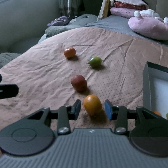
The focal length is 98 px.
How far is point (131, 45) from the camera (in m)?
0.38
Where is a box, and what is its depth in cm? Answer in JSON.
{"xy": [145, 87], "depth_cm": 20.1}
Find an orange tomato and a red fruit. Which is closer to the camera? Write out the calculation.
Orange tomato: pixel (92, 106), depth ≈ 16.3 cm
Red fruit: pixel (78, 82), depth ≈ 20.6 cm
Comparison: 16.3 < 20.6
Closer: orange tomato
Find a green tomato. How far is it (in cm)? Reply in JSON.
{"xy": [95, 61], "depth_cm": 26.9}
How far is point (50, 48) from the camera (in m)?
0.34
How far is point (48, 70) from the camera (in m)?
0.26
